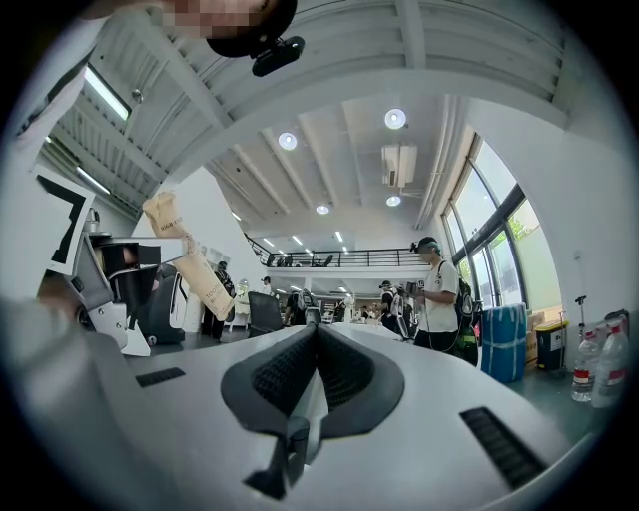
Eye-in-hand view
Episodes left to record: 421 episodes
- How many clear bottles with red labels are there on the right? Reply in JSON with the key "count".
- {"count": 2}
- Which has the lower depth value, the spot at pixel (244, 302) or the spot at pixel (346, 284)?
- The spot at pixel (244, 302)
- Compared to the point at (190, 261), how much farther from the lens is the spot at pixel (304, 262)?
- 6.83 m
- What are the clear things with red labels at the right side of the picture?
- Plastic bottles
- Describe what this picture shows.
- A fisheye view over a white table with a black gripper in front shows a bright, high-ceilinged room with several people, chairs, a railed upper level and tall windows on the right.
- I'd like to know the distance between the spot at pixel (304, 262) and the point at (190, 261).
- 6.88 m
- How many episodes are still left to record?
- There are 421 episodes left to record.
